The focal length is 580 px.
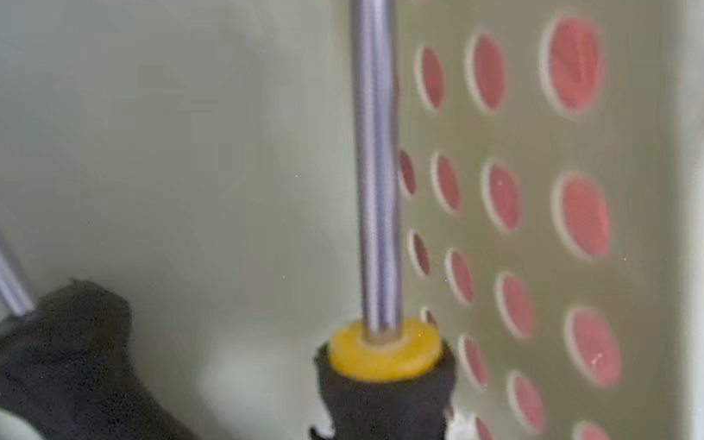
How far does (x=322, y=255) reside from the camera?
128mm

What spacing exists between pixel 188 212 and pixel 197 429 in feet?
0.150

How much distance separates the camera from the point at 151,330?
0.402 feet

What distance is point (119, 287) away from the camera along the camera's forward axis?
11.9 centimetres

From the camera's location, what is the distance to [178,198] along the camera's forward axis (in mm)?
118

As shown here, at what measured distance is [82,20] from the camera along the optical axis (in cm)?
10.9

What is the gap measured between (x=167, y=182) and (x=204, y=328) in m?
0.030

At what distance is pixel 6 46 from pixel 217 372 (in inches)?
2.73

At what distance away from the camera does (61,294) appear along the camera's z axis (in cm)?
11.1

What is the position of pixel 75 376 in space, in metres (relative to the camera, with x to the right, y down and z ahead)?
(-0.047, 0.026, 0.104)

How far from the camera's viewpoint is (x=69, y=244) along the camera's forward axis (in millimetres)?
116

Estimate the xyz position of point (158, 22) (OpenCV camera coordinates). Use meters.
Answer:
(-0.035, -0.033, 0.112)

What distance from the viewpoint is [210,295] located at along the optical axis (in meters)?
0.124

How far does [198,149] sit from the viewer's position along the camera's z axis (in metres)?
0.118

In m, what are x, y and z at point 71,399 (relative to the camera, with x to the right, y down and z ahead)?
(-0.048, 0.029, 0.104)
